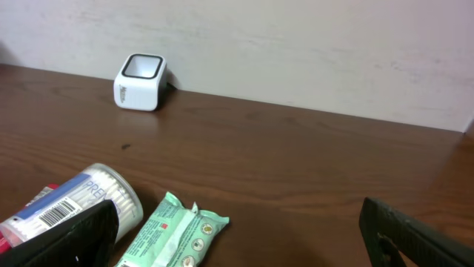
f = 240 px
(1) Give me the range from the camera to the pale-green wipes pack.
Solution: It's roughly 238 mm from the lens.
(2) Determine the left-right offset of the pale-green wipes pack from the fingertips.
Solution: Roughly 55 mm left.
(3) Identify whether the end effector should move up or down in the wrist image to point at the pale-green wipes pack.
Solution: Looks like down.
